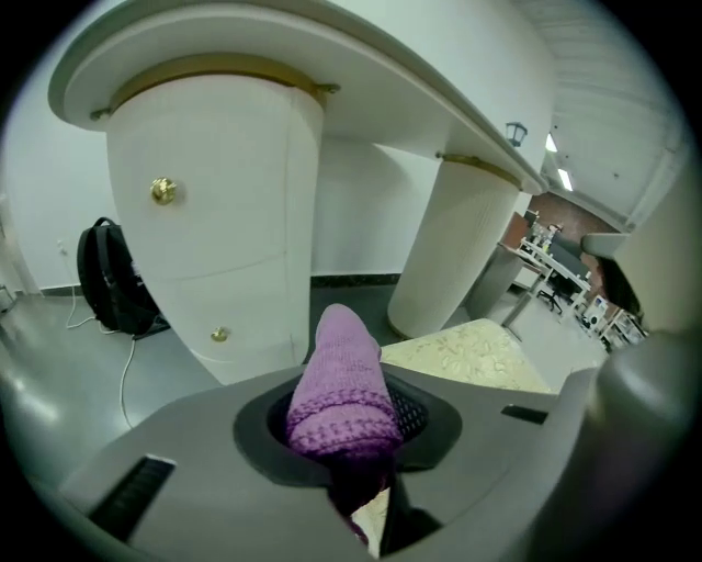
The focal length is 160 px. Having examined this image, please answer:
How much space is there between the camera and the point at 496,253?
1148mm

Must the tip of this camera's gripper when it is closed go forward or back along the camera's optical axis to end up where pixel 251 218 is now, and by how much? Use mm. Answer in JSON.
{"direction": "forward", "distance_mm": 67}

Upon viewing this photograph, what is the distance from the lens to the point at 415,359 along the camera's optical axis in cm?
18.6

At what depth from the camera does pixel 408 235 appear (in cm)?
86.8

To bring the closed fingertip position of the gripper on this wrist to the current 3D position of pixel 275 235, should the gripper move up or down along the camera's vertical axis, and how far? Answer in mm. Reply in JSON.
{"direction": "up", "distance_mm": 118}

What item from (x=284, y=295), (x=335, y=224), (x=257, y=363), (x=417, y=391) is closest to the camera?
(x=417, y=391)

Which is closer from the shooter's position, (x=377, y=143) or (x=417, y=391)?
(x=417, y=391)

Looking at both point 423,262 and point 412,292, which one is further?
point 412,292

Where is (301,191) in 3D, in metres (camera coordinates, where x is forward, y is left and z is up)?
(0.228, 0.071, 0.137)

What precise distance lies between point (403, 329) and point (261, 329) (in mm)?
605

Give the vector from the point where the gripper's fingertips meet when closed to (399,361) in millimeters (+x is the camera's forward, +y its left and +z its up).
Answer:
(72, -54, -42)

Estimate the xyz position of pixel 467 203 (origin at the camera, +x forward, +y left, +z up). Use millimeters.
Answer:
(379, -335, 219)

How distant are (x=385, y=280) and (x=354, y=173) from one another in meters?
0.63

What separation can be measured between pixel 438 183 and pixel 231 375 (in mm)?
800

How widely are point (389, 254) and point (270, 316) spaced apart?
30.20 inches

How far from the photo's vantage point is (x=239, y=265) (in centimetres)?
19.7

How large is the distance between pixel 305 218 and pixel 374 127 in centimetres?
33.1

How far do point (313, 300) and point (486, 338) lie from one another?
0.74m

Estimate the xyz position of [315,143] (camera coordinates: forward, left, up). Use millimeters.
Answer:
(210, 50, 214)

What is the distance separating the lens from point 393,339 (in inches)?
28.41

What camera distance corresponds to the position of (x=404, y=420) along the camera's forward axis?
0.06m

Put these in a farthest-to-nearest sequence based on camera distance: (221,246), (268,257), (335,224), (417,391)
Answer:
(335,224) > (268,257) > (221,246) > (417,391)

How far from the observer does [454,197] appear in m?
0.40

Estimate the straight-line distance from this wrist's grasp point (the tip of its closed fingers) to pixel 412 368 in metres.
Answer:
0.11

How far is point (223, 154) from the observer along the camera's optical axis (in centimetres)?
11.5

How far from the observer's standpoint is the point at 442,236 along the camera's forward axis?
470mm

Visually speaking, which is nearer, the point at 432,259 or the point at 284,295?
the point at 284,295
